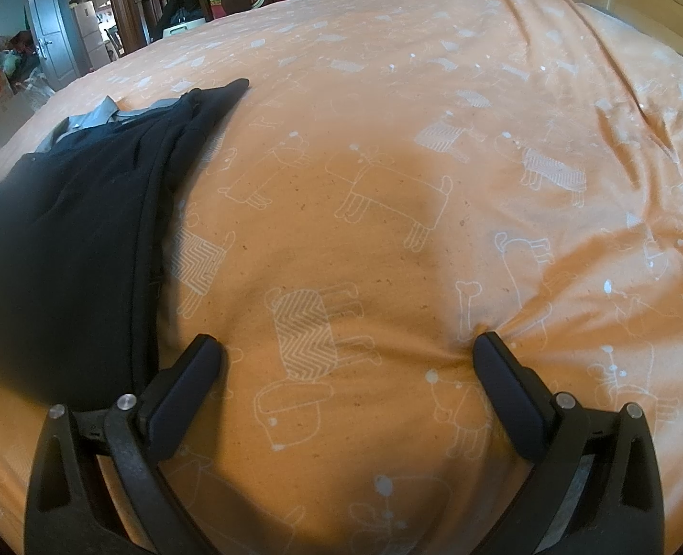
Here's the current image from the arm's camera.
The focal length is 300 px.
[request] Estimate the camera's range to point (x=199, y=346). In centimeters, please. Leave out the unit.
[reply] 9.3
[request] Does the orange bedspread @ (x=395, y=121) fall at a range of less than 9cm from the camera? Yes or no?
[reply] no
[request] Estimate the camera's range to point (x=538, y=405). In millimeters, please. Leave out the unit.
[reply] 63
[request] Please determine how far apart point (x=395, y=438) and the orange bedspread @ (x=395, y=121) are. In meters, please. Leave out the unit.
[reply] 0.175
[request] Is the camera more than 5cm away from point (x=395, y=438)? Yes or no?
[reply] yes
